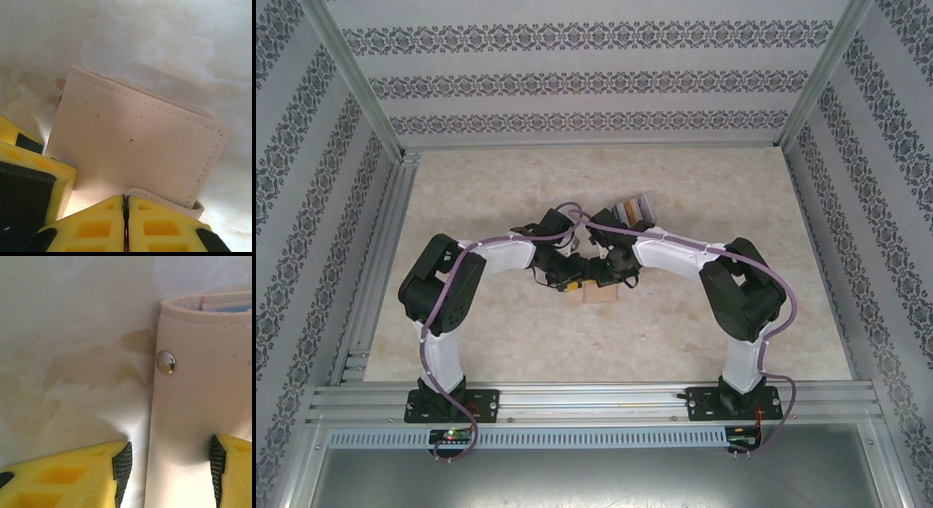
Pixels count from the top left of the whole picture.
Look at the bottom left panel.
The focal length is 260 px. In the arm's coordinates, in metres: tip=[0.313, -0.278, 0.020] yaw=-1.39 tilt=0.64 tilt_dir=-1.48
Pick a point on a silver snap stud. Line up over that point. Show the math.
Silver snap stud: at (165, 362)
Where the gripper would land: (167, 446)
Offset right in the picture: about -0.001 m
Offset up in the picture: about 0.037 m
Picture right, in the arm's axes = (cos(yaw), sin(yaw)) = (cos(-1.39), sin(-1.39)) = (0.180, -0.984)
Picture up, in the arm's axes = (-sin(yaw), cos(yaw)) = (0.984, 0.180)
Move = offset right * picture right + offset up * picture up = -0.001 * (0.180, -0.984) + 0.037 * (0.984, 0.180) = (0.036, 0.008) m
Target = tip + move = (0.313, -0.278) + (0.036, 0.008) = (0.349, -0.270) m
Distance to move = sqrt(0.036^2 + 0.008^2) = 0.037 m
Lined up already (within 0.02 m)? 0.037 >= 0.02, so no
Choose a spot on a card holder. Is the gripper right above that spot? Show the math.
Card holder: at (235, 369)
Where the gripper would land: (167, 446)
Offset right in the picture: about 0.016 m
Offset up in the picture: about 0.034 m
Picture right, in the arm's axes = (cos(yaw), sin(yaw)) = (cos(-1.39), sin(-1.39)) = (0.180, -0.984)
Picture up, in the arm's axes = (-sin(yaw), cos(yaw)) = (0.984, 0.180)
Move = offset right * picture right + offset up * picture up = 0.016 * (0.180, -0.984) + 0.034 * (0.984, 0.180) = (0.036, -0.010) m
Target = tip + move = (0.313, -0.278) + (0.036, -0.010) = (0.349, -0.288) m
Distance to move = sqrt(0.036^2 + (-0.010)^2) = 0.037 m
Lined up (within 0.02 m)? 0.037 >= 0.02, so no
